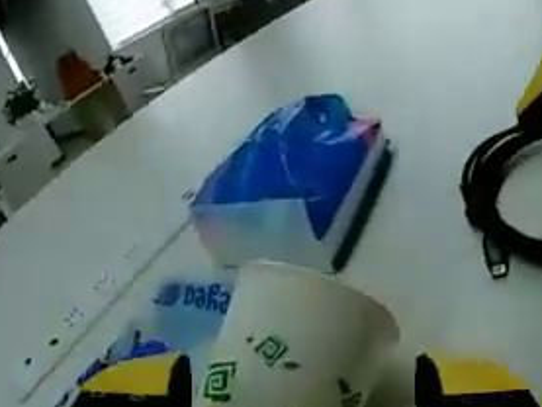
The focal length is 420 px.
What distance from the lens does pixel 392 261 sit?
228 mm

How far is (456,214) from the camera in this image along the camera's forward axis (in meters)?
0.23

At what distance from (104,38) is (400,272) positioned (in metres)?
4.47

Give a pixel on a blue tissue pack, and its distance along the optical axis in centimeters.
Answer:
(292, 184), 24.5 centimeters

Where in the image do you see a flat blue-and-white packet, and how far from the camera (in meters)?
[184,306], 0.239 meters

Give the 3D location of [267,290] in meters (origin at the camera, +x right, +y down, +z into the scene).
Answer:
(-0.002, 0.031, 0.147)

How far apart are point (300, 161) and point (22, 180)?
2.97 meters

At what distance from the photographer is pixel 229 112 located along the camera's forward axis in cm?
59.3

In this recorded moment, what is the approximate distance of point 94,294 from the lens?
1.146ft

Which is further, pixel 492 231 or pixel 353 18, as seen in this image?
pixel 353 18

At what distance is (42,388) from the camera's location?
26.7cm

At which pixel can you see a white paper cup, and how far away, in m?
(282, 390), 0.124 m

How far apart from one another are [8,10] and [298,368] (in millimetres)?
6499

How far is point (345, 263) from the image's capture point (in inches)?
9.70

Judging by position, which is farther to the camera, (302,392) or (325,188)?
(325,188)

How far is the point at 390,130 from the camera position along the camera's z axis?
1.138 feet

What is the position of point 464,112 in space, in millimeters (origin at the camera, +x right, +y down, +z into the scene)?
(161, -74, 314)

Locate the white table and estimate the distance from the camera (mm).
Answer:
[478,42], 419 mm

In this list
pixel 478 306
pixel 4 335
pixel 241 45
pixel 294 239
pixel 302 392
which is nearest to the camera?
pixel 302 392

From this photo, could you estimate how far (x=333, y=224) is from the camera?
0.804ft

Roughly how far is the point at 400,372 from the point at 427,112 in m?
0.25

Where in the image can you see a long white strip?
[96,296]
